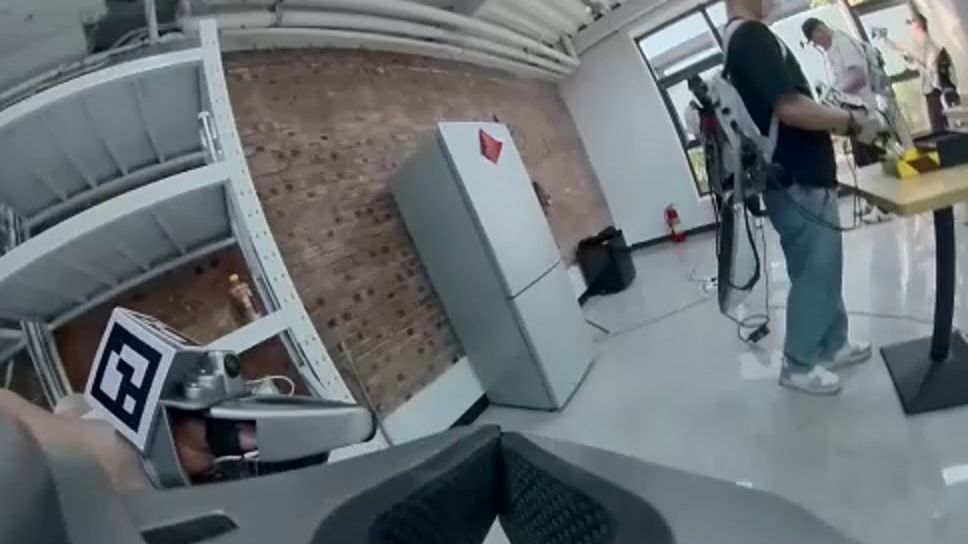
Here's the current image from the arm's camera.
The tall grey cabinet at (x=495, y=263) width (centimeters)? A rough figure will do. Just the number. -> 70
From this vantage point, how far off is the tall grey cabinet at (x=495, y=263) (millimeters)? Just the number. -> 1324
